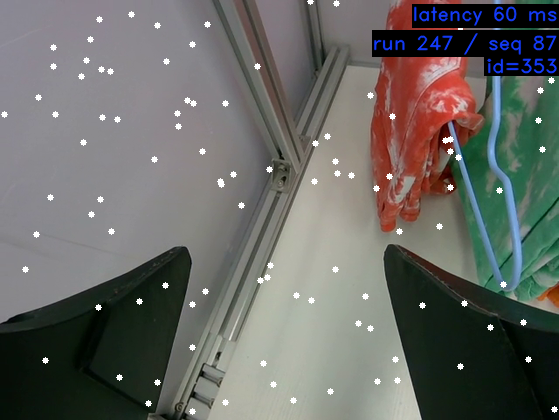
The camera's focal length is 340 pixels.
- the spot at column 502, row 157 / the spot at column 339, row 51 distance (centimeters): 46.0
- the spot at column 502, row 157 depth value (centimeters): 36.3
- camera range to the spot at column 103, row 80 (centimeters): 28.8
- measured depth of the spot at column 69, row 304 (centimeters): 8.5
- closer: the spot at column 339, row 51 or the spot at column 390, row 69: spot at column 390, row 69
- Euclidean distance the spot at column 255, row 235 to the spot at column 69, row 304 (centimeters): 47.3
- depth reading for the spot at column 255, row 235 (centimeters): 55.8
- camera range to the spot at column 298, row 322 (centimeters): 49.8
